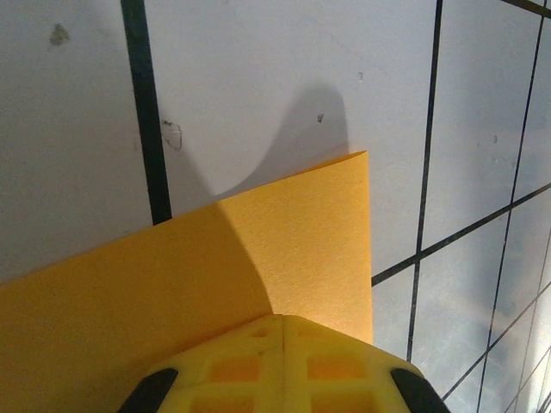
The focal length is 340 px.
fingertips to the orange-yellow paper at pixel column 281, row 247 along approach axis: 0.6 cm
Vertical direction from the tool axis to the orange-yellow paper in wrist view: up
